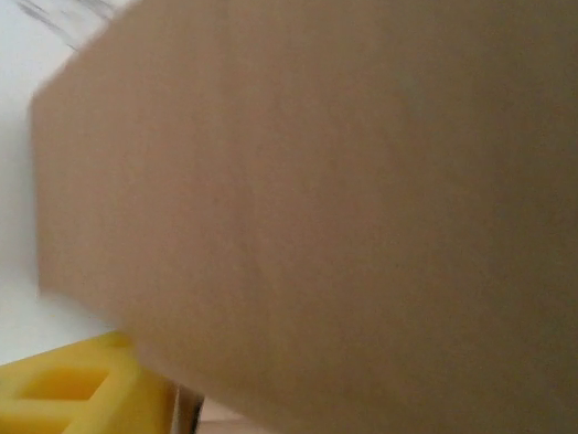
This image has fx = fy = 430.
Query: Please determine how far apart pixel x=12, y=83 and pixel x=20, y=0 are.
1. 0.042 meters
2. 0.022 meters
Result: 2.
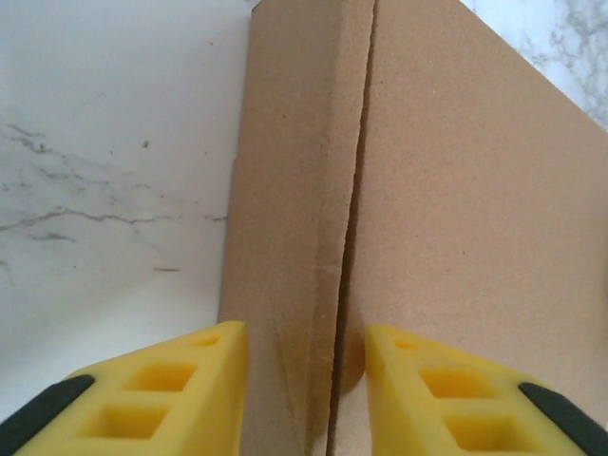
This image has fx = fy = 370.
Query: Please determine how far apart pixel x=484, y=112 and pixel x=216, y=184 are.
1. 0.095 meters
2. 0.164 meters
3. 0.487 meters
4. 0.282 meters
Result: 1.
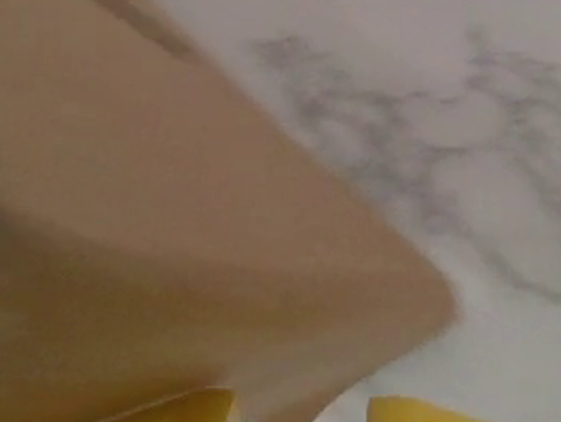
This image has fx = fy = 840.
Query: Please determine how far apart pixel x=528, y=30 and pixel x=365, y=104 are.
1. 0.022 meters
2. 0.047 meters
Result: 2.
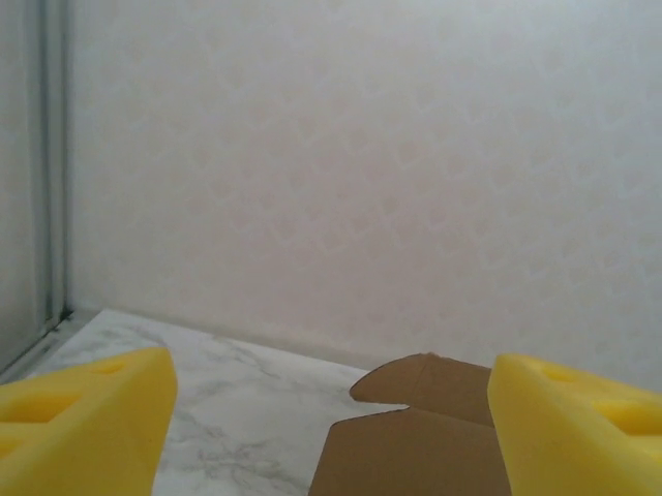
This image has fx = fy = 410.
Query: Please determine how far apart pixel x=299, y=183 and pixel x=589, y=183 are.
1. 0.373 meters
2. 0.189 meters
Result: 1.
